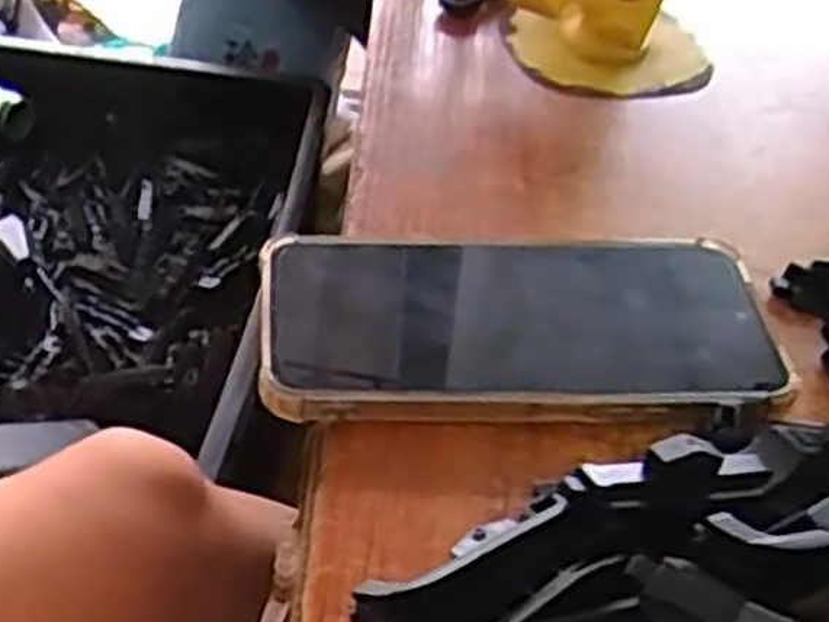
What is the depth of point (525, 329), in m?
0.368
